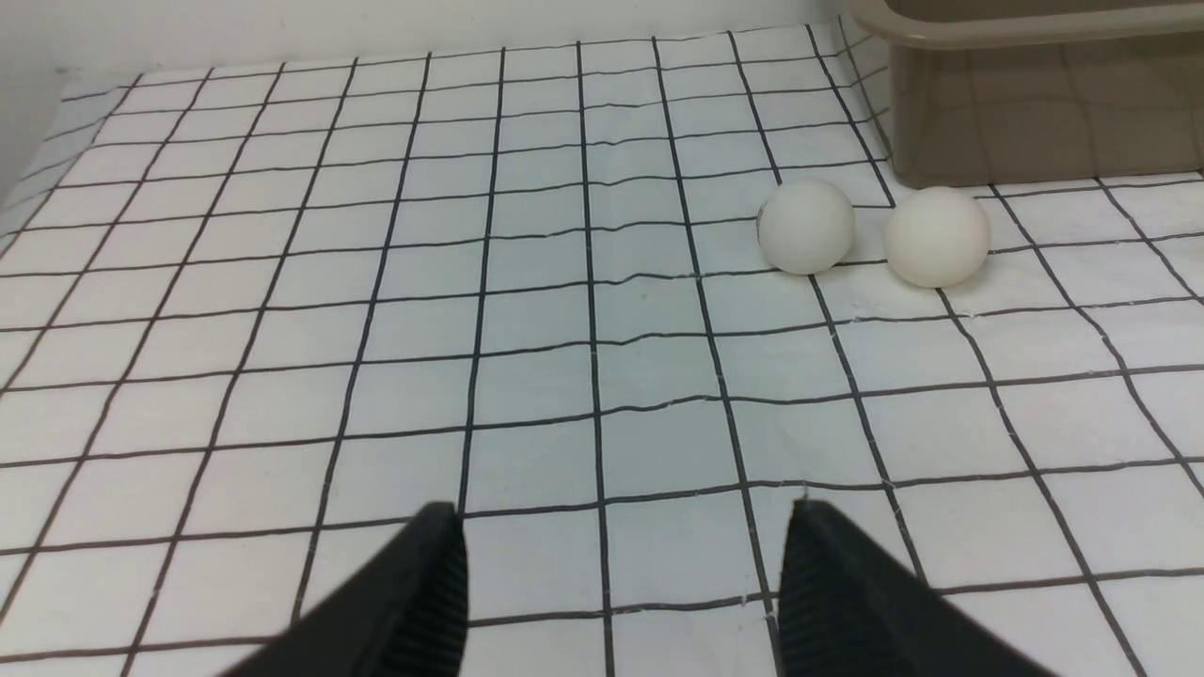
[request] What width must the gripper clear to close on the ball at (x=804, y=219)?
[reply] 3.9 cm.
